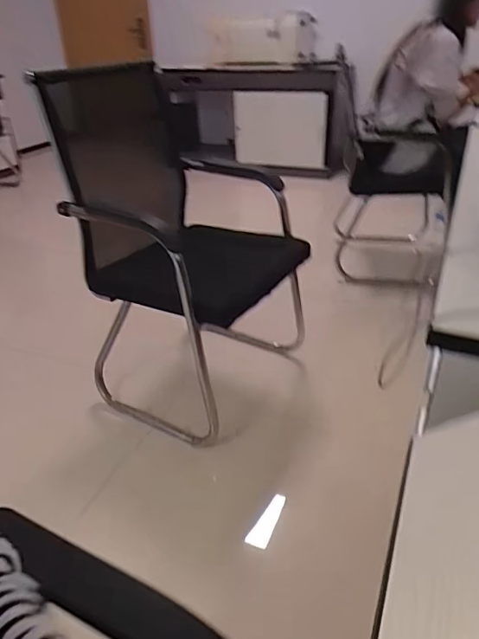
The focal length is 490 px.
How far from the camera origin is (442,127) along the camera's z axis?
7.091 ft

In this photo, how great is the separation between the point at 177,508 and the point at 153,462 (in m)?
0.184

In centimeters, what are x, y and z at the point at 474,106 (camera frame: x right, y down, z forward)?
(90.2, -81.9, 189.2)

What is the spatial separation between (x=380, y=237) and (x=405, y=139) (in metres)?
0.692

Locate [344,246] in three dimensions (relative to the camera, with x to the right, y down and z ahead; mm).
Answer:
(595, -414, 2790)

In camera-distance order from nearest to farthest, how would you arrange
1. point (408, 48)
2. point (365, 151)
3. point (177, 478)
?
point (177, 478) < point (408, 48) < point (365, 151)

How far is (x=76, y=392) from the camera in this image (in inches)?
72.68

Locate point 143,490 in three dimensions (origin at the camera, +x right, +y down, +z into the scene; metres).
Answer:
(-0.348, 0.621, 1.791)

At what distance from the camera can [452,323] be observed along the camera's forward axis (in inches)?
19.69

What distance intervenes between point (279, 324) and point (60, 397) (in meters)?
0.870

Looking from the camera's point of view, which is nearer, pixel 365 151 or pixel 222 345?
pixel 222 345

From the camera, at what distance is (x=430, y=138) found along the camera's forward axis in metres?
2.051

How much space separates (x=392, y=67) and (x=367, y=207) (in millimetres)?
652

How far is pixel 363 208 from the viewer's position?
7.716 ft

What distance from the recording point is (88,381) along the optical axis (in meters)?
1.841

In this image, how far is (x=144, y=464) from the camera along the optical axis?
1.806 m

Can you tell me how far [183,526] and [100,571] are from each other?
1451 mm

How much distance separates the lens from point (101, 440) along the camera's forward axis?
6.018ft

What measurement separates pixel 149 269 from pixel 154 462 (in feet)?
2.632

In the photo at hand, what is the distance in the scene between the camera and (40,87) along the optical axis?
1.222 m

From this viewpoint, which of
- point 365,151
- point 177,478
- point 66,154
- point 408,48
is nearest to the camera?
point 66,154

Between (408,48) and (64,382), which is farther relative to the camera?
(408,48)
